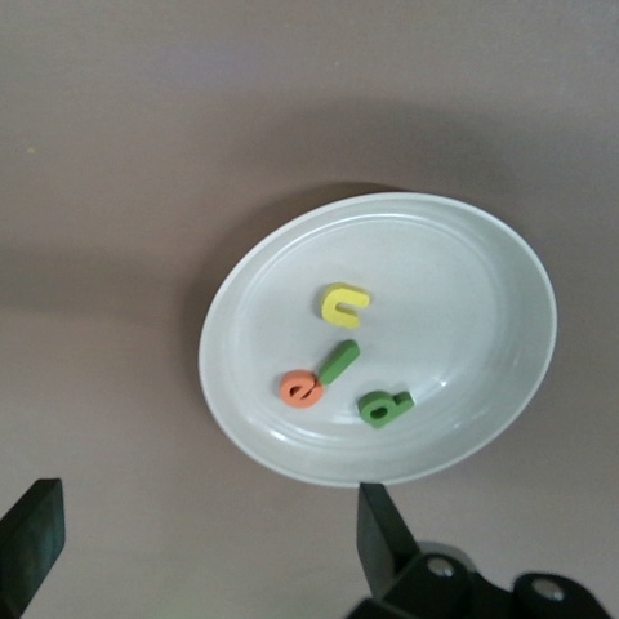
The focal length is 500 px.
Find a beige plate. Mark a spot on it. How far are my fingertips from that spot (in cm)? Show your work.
Where the fingertips would meet: pixel (215, 493), depth ≈ 16.4 cm
Beige plate: pixel (464, 277), depth ≈ 27.5 cm
Forward = object depth - fingertip depth = 27.5 - 16.4 = 11.1 cm
Right of the fingertips ≈ 13.1 cm
Down from the fingertips ≈ -7.8 cm
Straight-line distance = √(forward² + right² + down²) = √(11.1² + 13.1² + (-7.8)²) = 18.9 cm
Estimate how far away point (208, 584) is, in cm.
42.2
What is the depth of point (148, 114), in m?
0.237
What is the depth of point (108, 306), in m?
0.290
